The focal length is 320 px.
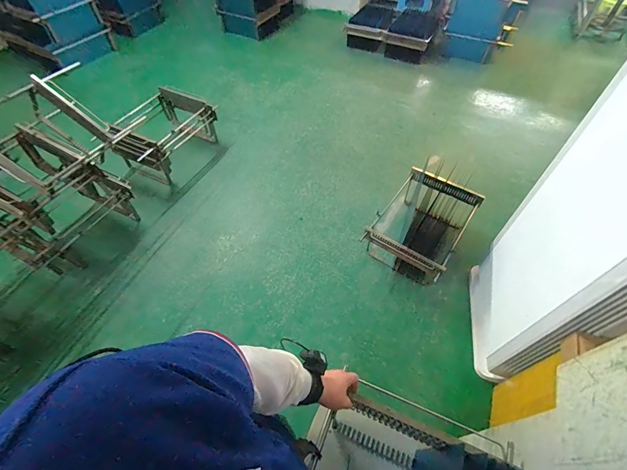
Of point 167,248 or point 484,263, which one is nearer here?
point 484,263

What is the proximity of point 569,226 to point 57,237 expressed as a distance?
222.8 centimetres

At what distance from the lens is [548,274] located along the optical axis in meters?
1.19

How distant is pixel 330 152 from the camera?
2308mm

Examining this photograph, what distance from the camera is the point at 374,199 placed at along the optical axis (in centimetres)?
206.5

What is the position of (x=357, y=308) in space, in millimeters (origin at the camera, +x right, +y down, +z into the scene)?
(220, 364, 1609)

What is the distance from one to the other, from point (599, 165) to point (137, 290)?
202.6 centimetres

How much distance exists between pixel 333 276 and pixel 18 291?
1558mm

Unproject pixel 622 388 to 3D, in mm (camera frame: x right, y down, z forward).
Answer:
(479, 238, 503)

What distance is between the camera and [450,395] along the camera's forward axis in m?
1.39

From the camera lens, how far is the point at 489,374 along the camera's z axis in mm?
1349

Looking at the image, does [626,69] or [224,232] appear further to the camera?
[224,232]

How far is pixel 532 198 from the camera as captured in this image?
4.061ft

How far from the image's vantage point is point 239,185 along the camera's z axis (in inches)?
83.23

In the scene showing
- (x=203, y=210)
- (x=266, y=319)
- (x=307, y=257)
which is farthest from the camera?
(x=203, y=210)

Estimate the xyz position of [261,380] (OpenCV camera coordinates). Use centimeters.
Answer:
(-6.9, 19.4, 43.1)

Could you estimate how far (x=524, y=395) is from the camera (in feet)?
3.68

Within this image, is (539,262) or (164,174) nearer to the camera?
(539,262)

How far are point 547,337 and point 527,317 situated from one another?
0.844 feet

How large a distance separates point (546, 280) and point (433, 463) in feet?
2.60

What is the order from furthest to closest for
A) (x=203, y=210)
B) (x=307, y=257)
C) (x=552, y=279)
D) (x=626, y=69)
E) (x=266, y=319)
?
(x=203, y=210) > (x=307, y=257) > (x=266, y=319) > (x=552, y=279) > (x=626, y=69)

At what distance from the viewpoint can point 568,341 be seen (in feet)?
3.15

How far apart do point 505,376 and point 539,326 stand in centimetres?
33.1
